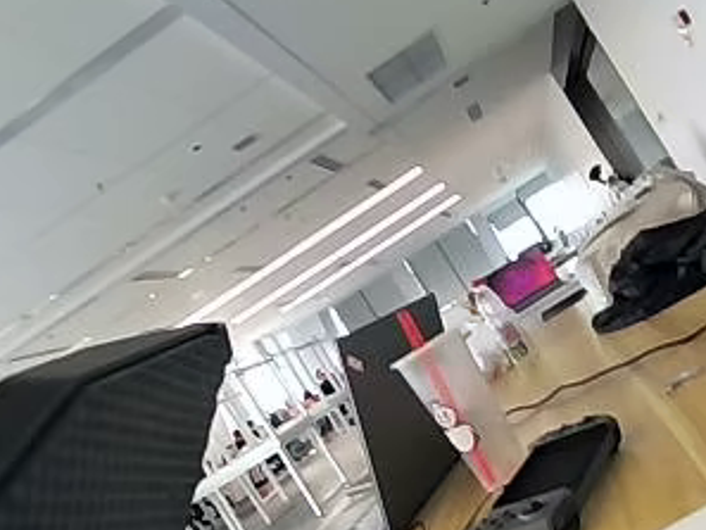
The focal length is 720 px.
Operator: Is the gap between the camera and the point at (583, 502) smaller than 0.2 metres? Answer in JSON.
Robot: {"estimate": false}
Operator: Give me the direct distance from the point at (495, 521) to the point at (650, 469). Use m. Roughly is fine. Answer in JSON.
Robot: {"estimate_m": 0.13}
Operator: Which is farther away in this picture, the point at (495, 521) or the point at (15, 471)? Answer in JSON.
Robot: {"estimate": "point at (495, 521)"}
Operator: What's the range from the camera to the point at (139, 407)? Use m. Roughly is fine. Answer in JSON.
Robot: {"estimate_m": 0.08}
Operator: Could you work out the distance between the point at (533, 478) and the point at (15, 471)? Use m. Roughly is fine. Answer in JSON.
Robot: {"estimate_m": 0.60}
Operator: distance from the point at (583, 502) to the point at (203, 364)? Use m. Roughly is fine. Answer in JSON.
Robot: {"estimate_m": 0.51}
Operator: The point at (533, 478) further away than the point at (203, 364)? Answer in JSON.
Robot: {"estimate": true}
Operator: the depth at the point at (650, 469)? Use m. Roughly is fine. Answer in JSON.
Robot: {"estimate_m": 0.53}
